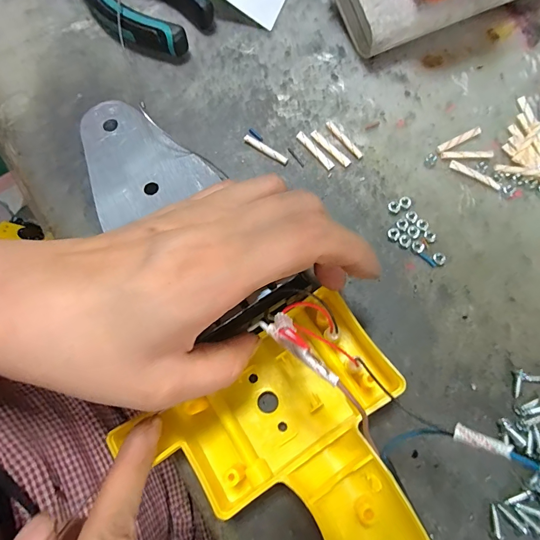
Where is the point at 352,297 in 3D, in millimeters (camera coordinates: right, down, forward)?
(46, 15, 202)

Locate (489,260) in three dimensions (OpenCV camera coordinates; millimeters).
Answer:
(125, -5, 207)

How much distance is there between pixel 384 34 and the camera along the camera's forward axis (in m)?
0.217

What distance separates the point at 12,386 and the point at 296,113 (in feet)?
0.965

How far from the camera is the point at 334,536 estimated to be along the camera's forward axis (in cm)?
14.9

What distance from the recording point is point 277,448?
17.6 centimetres

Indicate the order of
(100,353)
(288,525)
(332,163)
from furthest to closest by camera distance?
(332,163)
(288,525)
(100,353)

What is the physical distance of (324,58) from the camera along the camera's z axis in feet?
0.780

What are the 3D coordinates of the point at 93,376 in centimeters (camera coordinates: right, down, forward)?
(-5.9, 3.5, 12.1)

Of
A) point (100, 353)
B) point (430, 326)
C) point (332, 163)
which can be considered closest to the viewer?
point (100, 353)

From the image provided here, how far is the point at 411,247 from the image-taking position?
20.8 centimetres

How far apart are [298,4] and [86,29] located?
14.3 centimetres

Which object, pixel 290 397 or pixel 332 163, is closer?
pixel 290 397

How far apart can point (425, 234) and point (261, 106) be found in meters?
0.128

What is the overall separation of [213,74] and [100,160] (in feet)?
0.304

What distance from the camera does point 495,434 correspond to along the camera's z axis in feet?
0.602

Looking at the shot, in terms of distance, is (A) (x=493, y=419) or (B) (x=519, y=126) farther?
(B) (x=519, y=126)

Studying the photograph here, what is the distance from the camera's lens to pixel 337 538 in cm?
14.9

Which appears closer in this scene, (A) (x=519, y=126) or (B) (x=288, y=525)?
(B) (x=288, y=525)

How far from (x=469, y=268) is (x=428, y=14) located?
15.4cm

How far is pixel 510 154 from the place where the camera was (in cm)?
21.8

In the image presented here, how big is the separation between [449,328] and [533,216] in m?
0.086

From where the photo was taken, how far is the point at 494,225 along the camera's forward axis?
211mm
